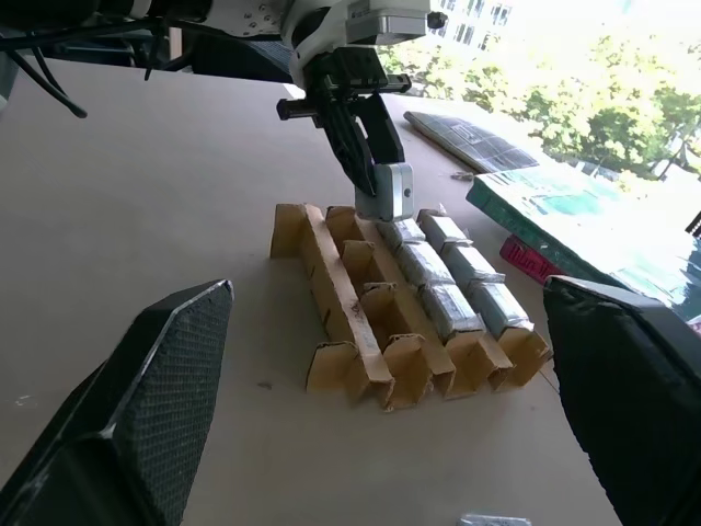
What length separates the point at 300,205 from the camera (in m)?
0.34

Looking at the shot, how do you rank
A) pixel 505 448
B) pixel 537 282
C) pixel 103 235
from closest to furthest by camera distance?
1. pixel 505 448
2. pixel 103 235
3. pixel 537 282

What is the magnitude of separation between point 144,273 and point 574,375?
299mm

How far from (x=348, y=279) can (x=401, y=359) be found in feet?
0.22

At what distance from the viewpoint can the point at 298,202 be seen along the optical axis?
0.43 metres

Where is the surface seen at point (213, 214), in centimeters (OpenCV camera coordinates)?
(-11.9, -4.5, 38.7)

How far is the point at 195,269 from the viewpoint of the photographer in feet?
1.08

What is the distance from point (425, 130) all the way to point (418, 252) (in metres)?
0.42

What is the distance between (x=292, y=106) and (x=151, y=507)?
0.29 meters

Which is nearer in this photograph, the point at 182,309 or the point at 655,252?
the point at 182,309

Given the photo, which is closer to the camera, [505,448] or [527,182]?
[505,448]

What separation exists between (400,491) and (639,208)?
405mm

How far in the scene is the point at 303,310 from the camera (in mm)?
324

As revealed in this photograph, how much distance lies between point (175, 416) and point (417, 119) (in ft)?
2.25

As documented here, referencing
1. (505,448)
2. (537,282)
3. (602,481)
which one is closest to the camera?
(602,481)

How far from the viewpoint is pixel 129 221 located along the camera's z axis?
353 mm

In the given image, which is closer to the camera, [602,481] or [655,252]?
[602,481]

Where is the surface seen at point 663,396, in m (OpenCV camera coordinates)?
(0.046, 0.019, 0.062)

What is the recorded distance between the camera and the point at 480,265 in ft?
1.05

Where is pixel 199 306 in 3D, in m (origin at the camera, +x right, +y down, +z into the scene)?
(-0.028, 0.008, 0.083)

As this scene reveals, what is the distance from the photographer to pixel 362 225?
34.5 cm

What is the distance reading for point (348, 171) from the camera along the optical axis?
301 millimetres

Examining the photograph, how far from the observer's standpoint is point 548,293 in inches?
3.73
